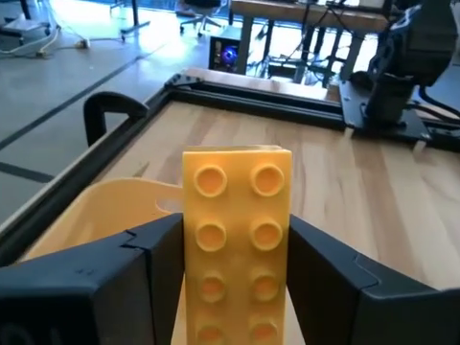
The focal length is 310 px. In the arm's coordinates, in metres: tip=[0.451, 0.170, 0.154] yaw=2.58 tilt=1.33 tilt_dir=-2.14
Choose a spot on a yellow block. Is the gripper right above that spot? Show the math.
Yellow block: pixel (237, 239)
Where the gripper would land: (233, 229)
Gap right in the image: about -0.002 m
Gap up in the image: about -0.014 m
Image right, in the arm's axes = (cos(yaw), sin(yaw)) = (cos(2.58), sin(2.58)) = (-0.846, 0.533)
Image up, in the arm's axes = (-sin(yaw), cos(yaw)) = (-0.533, -0.846)
Move = gap right * image right + gap up * image up = -0.002 * (-0.846, 0.533) + (-0.014) * (-0.533, -0.846) = (0.009, 0.011) m
Goal = tip + move = (0.451, 0.170) + (0.009, 0.011) = (0.460, 0.181) m
Distance to move = sqrt(0.009^2 + 0.011^2) = 0.014 m
Lined up (within 0.02 m)? 0.014 < 0.02, so yes
